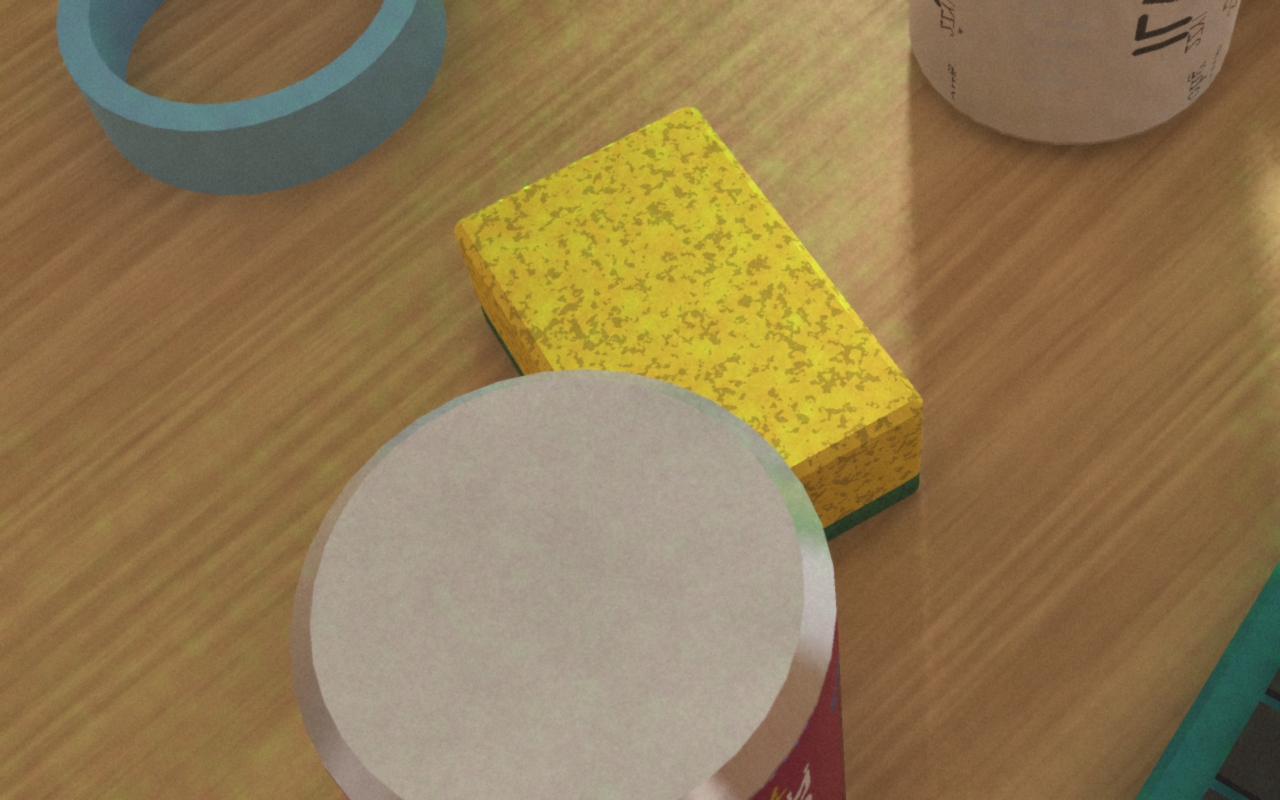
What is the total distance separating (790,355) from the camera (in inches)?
12.83

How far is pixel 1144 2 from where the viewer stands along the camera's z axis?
1.129ft

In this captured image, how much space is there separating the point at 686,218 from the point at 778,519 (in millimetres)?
132

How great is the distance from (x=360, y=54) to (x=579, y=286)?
0.316 feet

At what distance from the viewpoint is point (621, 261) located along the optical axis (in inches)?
13.46

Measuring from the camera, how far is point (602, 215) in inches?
13.72

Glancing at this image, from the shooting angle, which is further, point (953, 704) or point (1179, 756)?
point (953, 704)

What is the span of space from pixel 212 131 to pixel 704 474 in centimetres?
20.5

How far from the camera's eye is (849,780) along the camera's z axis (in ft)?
1.042

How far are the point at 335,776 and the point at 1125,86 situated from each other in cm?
23.7

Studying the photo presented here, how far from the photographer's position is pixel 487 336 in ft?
1.245

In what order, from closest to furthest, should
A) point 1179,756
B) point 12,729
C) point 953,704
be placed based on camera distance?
point 1179,756, point 953,704, point 12,729

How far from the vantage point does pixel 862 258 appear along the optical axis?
1.241 feet

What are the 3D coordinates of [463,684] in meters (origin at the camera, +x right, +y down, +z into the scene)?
(-0.023, 0.037, 0.218)

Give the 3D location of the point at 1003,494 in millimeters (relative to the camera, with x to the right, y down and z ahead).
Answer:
(74, 19, 344)

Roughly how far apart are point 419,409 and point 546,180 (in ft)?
0.192

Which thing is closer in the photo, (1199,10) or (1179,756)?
(1179,756)

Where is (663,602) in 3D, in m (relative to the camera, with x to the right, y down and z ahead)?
(0.003, 0.026, 0.221)

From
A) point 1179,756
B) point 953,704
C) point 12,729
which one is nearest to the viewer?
point 1179,756

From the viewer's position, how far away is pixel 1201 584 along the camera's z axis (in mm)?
329

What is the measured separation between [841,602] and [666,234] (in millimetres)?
82

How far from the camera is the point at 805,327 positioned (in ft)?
1.078
